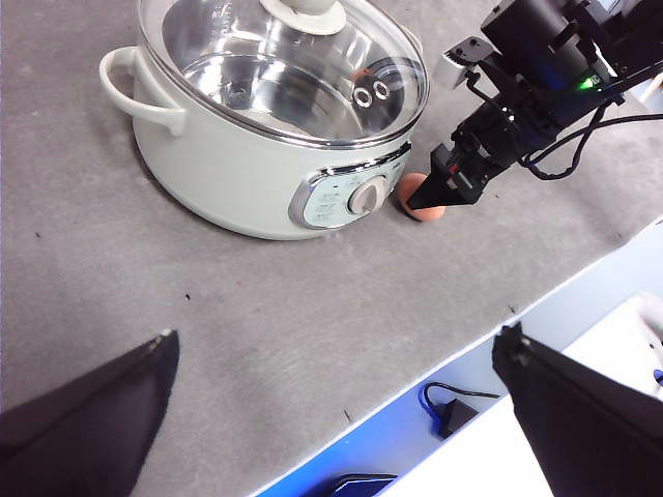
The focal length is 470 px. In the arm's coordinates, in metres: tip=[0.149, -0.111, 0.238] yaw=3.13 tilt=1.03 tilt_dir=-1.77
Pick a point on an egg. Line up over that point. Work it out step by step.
Egg: pixel (410, 181)
Where the gripper would land: (234, 495)
Offset right in the image ≈ 0.145 m
Offset up in the image ≈ 0.304 m
Image right, in the arm's axes = (cos(yaw), sin(yaw)) = (cos(3.13), sin(3.13)) = (-1.000, 0.012)
Image up, in the arm's axes = (-sin(yaw), cos(yaw)) = (-0.012, -1.000)
Move = offset right * image right + offset up * image up = 0.145 * (-1.000, 0.012) + 0.304 * (-0.012, -1.000) = (-0.149, -0.302) m
New position = tip + move = (0.149, -0.111) + (-0.149, -0.302) = (0.000, -0.413) m
Distance to move = sqrt((-0.149)^2 + (-0.302)^2) = 0.337 m
Lined up before the move (within 0.02 m)? 0.337 >= 0.02, so no
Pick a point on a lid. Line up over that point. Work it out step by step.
Lid: pixel (265, 95)
Where the gripper would land: (234, 495)
Offset right in the image ≈ -0.020 m, after correcting for the viewing angle (in raw pixels, the point is right of the landing spot)
Offset up in the image ≈ 0.352 m
Image right, in the arm's axes = (cos(yaw), sin(yaw)) = (cos(3.13), sin(3.13)) = (-1.000, 0.012)
Image up, in the arm's axes = (-sin(yaw), cos(yaw)) = (-0.012, -1.000)
Move = offset right * image right + offset up * image up = -0.020 * (-1.000, 0.012) + 0.352 * (-0.012, -1.000) = (0.016, -0.352) m
New position = tip + move = (0.149, -0.111) + (0.016, -0.352) = (0.165, -0.463) m
Distance to move = sqrt(0.016^2 + (-0.352)^2) = 0.352 m
Lined up before the move (within 0.02 m)? 0.352 >= 0.02, so no
